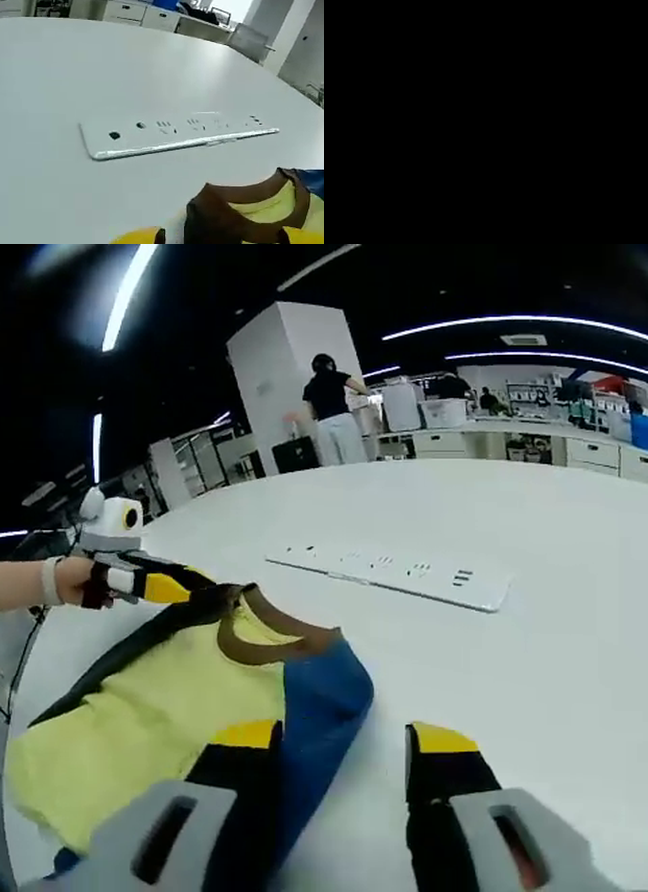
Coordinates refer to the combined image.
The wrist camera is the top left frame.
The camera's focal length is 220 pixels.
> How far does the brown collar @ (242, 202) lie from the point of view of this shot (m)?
The depth is 0.167 m.
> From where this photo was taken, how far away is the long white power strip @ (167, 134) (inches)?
About 9.3 in.
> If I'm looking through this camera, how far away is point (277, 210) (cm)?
Around 16.6 cm.
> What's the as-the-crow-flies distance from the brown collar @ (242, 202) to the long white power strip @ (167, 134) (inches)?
It comes to 4.2 in.
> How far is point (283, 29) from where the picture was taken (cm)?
Roughly 329.1 cm.
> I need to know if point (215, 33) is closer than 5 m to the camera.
Yes
